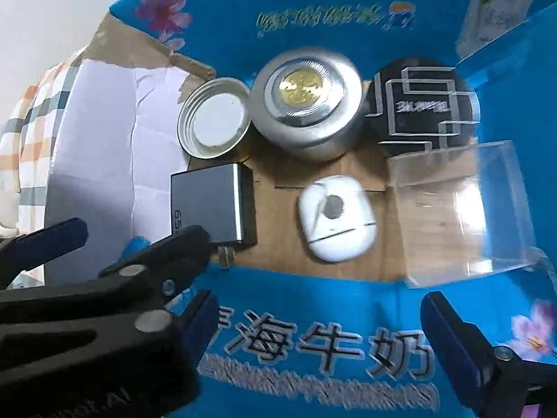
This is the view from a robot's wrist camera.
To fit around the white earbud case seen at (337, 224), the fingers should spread 44 millimetres.
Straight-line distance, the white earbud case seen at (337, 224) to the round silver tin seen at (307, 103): 71 millimetres.
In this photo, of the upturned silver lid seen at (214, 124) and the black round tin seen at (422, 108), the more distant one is the upturned silver lid.
